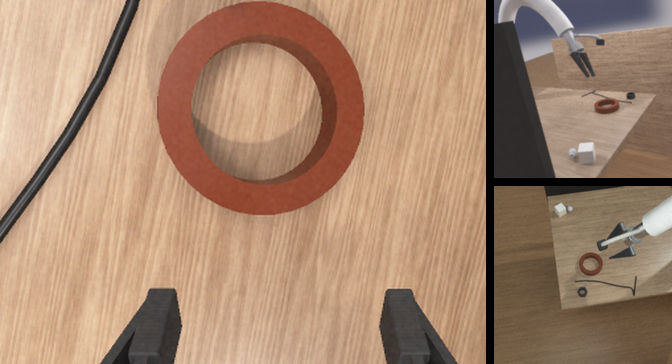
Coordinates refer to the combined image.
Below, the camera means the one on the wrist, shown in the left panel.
Estimate the real-world distance between the surface at (112,179) and the surface at (204,238).
Answer: 5.7 centimeters
What is the direct line distance between the surface at (69,78) and the surface at (94,207)?
Answer: 6.6 centimeters
I need to know: is the surface at (132,130) over 50 centimeters from the camera?
Answer: no
how far apart the surface at (62,308) and the surface at (88,123)
Answer: 9.7 centimeters
